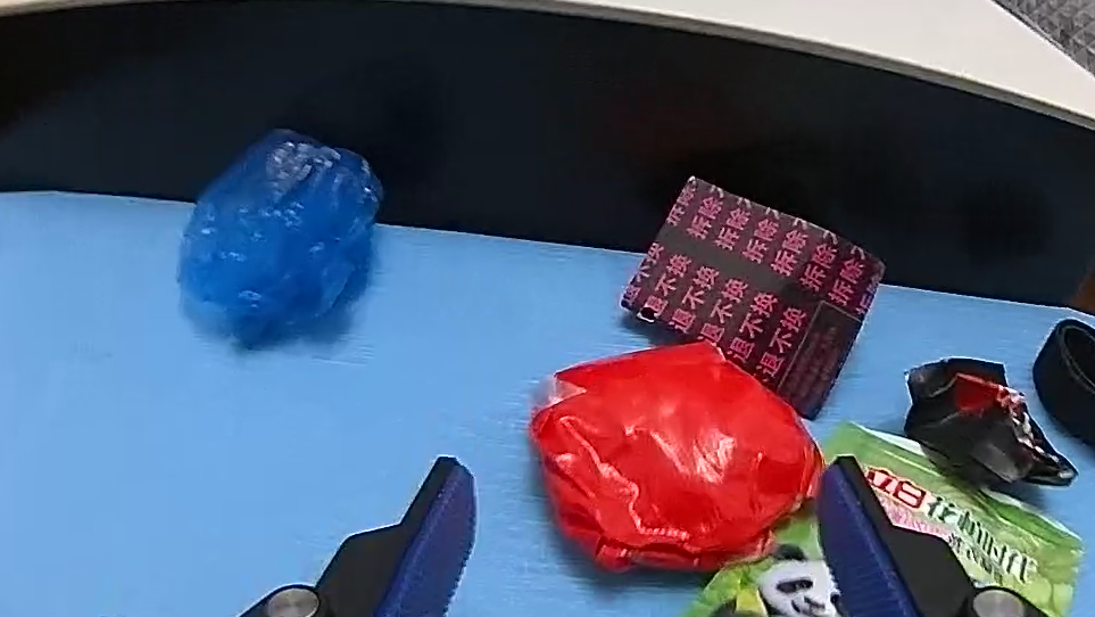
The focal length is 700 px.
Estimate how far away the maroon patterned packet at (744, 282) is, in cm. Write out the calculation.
True size ≈ 7.5 cm
Edges: (659, 234), (852, 343)
Size in the image = √((852 - 659)² + (343 - 234)²) = 222 px
Depth = focal length × true size / size in the image = 700 × 7.5 / 222 = 23.6 cm
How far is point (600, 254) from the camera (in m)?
0.271
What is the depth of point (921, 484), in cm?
19.9
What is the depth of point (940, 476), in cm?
20.4
